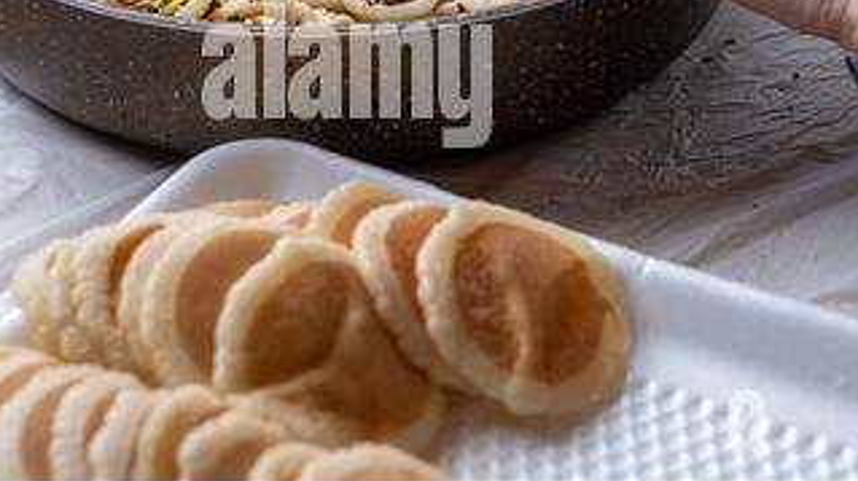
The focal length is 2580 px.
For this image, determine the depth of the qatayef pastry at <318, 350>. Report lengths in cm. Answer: That's 84.8 centimeters.
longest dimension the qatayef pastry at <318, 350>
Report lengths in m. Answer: 0.082 meters.
